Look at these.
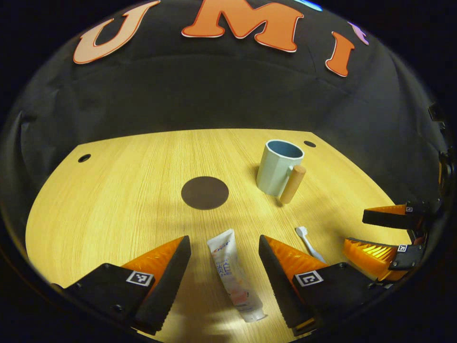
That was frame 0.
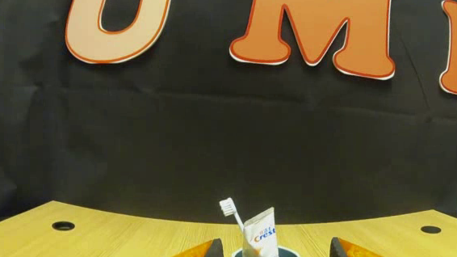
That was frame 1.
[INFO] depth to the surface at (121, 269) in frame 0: 0.06 m
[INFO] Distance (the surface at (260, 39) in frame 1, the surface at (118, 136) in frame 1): 0.38 m
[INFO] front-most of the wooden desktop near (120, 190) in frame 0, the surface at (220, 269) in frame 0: the surface at (220, 269) in frame 0
